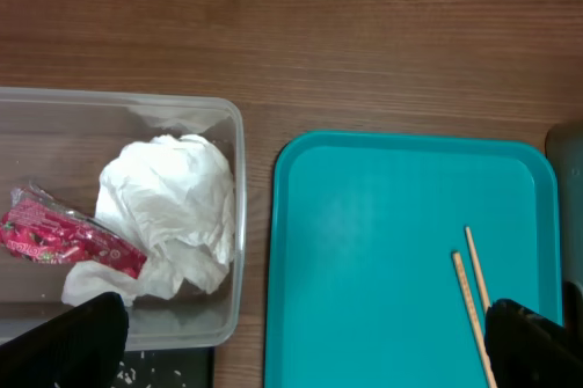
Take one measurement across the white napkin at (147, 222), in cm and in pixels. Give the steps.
Physical size ≈ 13.8 cm
Endpoints: (147, 143), (147, 293)
Size in pixels = 293 - 143 = 150 px
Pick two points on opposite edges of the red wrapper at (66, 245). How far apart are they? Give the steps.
Physical size ≈ 4.7 cm
Endpoints: (57, 263), (84, 215)
Size in pixels = √((84 - 57)² + (263 - 215)²) = 55 px
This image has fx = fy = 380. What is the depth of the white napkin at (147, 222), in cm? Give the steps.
Depth = focal length × physical size / size in pixels = 380 × 13.8 / 150 = 35.0 cm
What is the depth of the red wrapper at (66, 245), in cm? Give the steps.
Depth = focal length × physical size / size in pixels = 380 × 4.7 / 55 = 32.5 cm
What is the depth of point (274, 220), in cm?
36.9
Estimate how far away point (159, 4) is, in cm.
39.3
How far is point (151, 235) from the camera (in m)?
0.34
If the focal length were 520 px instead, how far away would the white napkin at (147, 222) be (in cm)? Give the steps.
Depth = focal length × physical size / size in pixels = 520 × 13.8 / 150 = 47.8 cm
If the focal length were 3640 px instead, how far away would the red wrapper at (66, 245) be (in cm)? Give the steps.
Depth = focal length × physical size / size in pixels = 3640 × 4.7 / 55 = 311.1 cm
